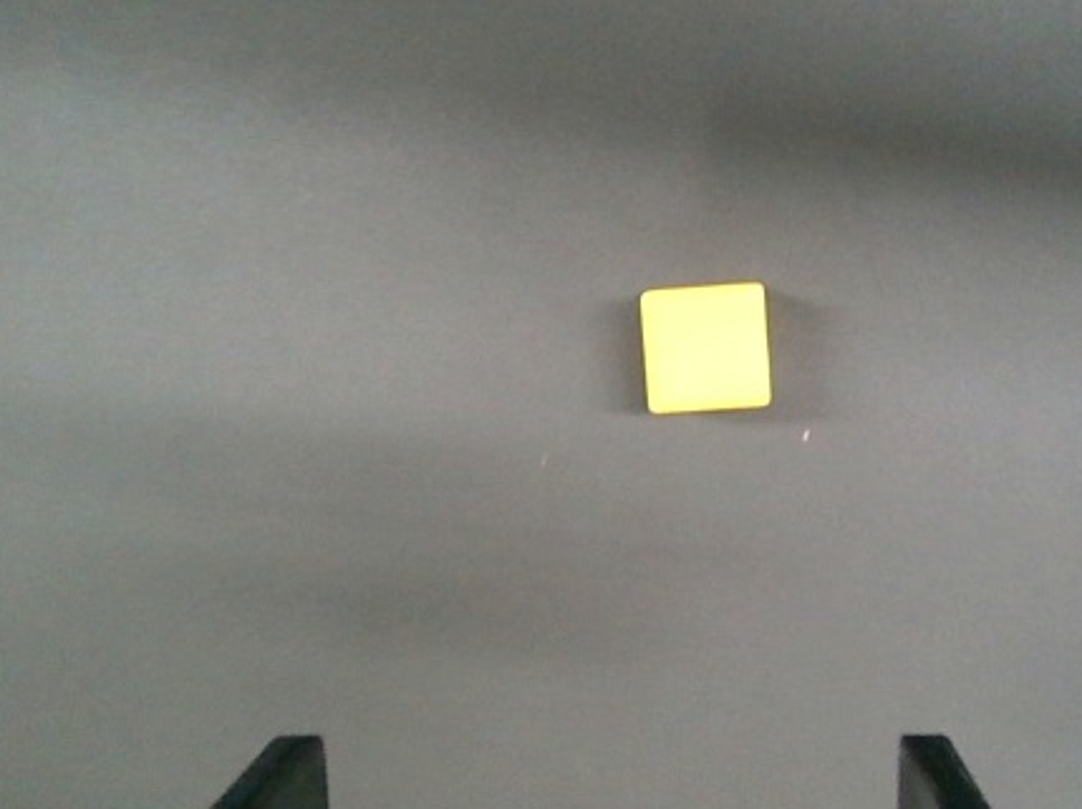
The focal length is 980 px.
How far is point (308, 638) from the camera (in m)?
0.478
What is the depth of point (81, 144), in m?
0.448
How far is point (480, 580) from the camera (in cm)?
46.9
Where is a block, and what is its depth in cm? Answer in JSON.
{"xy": [704, 331], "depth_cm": 40.1}
